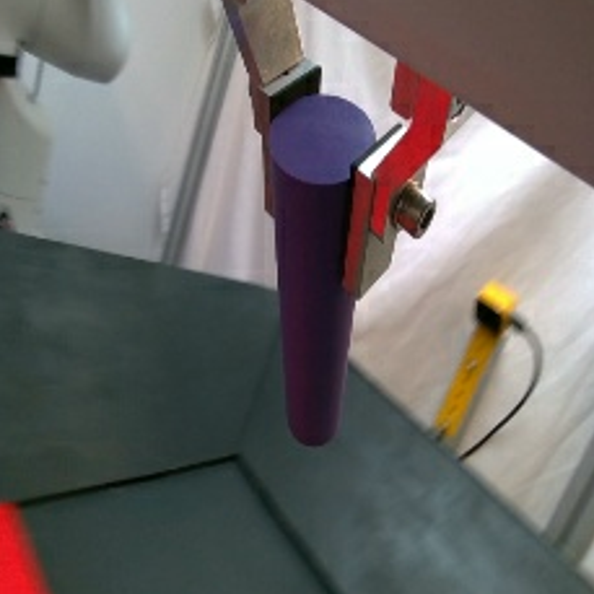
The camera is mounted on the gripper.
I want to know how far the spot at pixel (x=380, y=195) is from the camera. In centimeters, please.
10.7 centimeters
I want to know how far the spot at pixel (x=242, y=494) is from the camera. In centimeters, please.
54.5 centimeters
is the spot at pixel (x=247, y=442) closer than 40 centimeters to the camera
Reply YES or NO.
NO
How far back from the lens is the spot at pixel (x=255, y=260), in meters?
0.941 meters
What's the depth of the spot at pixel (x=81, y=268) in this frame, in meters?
0.471 meters
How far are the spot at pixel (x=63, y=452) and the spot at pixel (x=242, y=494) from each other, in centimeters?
22.7 centimeters
